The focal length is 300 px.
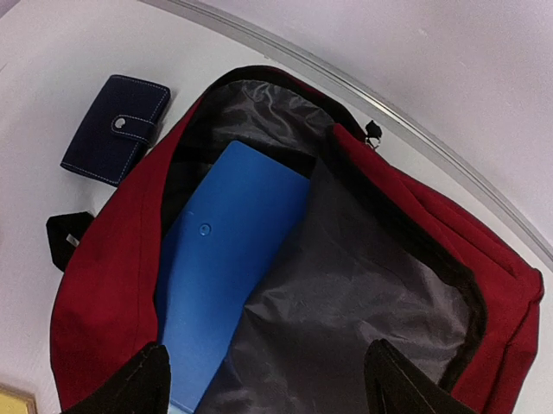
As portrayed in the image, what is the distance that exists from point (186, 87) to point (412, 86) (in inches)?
9.39

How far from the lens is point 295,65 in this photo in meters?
0.306

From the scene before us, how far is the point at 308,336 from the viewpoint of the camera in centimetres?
16.5

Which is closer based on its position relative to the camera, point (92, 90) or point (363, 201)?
point (363, 201)

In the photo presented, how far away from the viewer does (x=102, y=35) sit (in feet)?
0.949

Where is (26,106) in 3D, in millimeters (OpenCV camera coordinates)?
(-286, -119, 254)

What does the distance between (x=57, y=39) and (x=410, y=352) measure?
50.6 cm

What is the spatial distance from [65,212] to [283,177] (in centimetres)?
20.1

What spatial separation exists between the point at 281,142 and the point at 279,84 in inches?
1.88

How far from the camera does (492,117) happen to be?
239 millimetres

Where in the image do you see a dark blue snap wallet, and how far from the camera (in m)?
(117, 129), 0.235 m

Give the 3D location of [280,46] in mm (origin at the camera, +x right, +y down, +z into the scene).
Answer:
(12, -190, 314)

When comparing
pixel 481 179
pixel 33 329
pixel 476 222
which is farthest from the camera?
pixel 481 179

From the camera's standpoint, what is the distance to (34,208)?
0.227 metres

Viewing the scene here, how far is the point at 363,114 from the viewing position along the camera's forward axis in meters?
0.293

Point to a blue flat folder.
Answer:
(225,268)

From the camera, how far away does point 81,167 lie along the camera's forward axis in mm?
224

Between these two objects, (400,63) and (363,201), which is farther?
(400,63)

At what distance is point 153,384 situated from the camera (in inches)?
2.88
